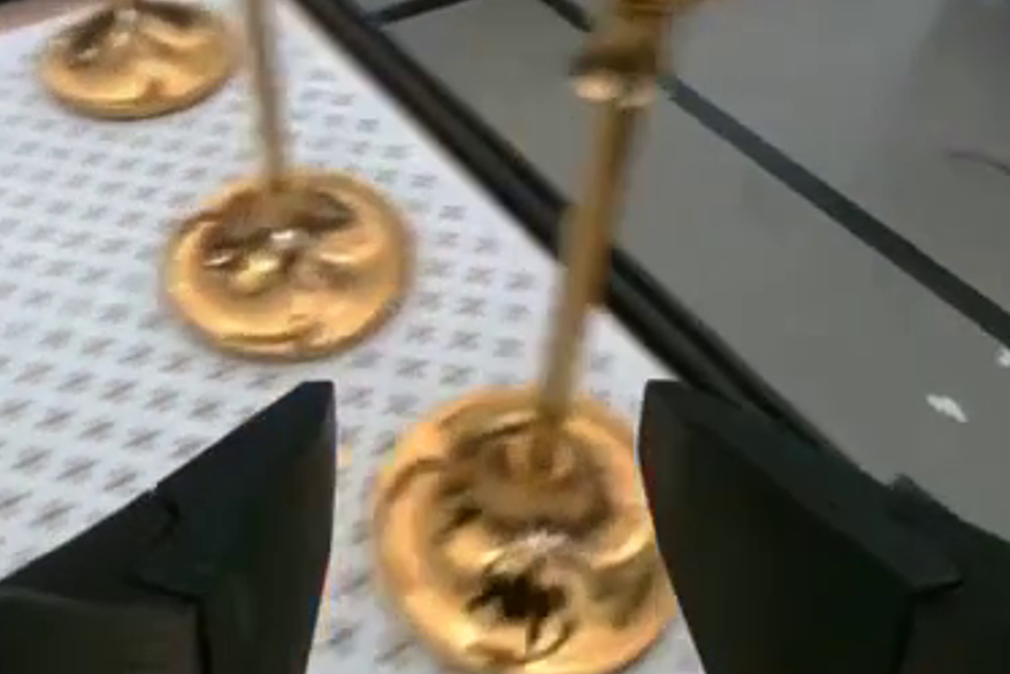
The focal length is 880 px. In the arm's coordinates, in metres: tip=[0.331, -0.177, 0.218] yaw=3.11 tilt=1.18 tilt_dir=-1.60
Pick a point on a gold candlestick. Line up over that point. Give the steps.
Gold candlestick: pixel (518, 556)
Going straight down, the gripper lands at: (458, 663)
Gap right in the picture ≈ 0.011 m
Gap up in the picture ≈ 0.017 m
Picture right, in the arm's axes = (cos(yaw), sin(yaw)) = (cos(3.11), sin(3.11)) = (-1.000, 0.032)
Picture up, in the arm's axes = (-sin(yaw), cos(yaw)) = (-0.032, -1.000)
Move = gap right · picture right + gap up · picture up = 0.011 · (-1.000, 0.032) + 0.017 · (-0.032, -1.000) = (-0.012, -0.017) m
Goal = tip + move = (0.331, -0.177) + (-0.012, -0.017) = (0.319, -0.194) m
Length of the move = √((-0.012)² + (-0.017)²) = 0.021 m
Lined up before moving (within 0.02 m)? 0.021 ≥ 0.02, so no
